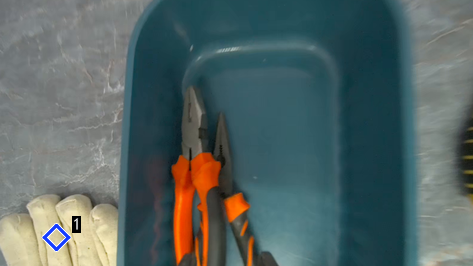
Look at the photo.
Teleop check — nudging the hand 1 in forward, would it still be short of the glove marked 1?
yes

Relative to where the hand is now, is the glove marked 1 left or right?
Left for the glove marked 1.

